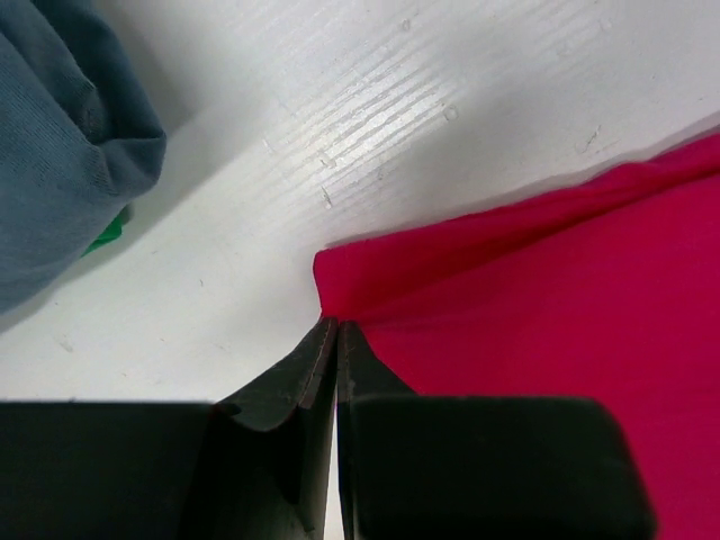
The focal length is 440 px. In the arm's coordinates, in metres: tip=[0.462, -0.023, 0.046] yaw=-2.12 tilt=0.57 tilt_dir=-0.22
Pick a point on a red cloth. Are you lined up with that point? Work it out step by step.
Red cloth: at (576, 291)
Spot straight below the gripper: (352, 302)
Offset right in the image ≈ 0.079 m
Offset up in the image ≈ 0.011 m
Image right, in the arm's axes = (cos(yaw), sin(yaw)) = (cos(-2.12), sin(-2.12)) = (-0.522, -0.853)
Image up, in the arm's axes = (-sin(yaw), cos(yaw)) = (0.853, -0.522)
Move = offset right * image right + offset up * image up = 0.079 * (-0.522, -0.853) + 0.011 * (0.853, -0.522) = (-0.032, -0.073) m
Target = tip + move = (0.462, -0.023) + (-0.032, -0.073) = (0.430, -0.096) m
Distance to move = sqrt((-0.032)^2 + (-0.073)^2) = 0.080 m
Lined up (within 0.02 m)? 0.080 >= 0.02, so no
